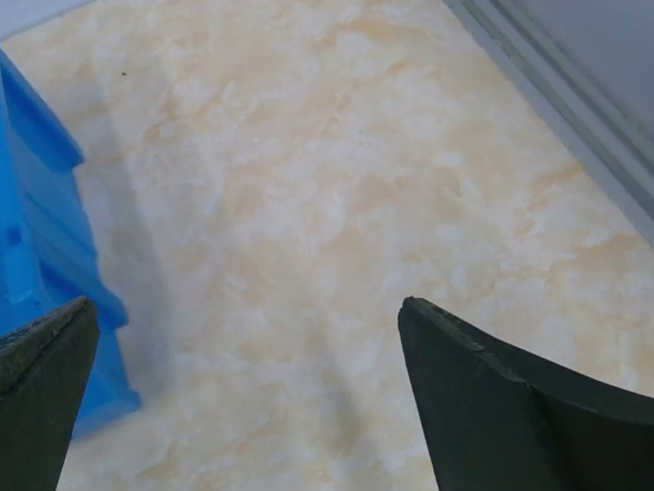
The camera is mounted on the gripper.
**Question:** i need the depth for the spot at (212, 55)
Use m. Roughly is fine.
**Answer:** about 0.39 m

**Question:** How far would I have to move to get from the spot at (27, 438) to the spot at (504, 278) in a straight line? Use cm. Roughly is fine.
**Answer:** about 26 cm

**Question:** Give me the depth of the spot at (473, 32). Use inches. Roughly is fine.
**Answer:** about 15 in

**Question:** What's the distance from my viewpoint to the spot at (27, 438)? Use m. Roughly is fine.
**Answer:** about 0.10 m

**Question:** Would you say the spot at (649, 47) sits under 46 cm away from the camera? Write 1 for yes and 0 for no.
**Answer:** 1

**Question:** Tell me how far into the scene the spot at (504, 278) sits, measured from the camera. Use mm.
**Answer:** about 297 mm

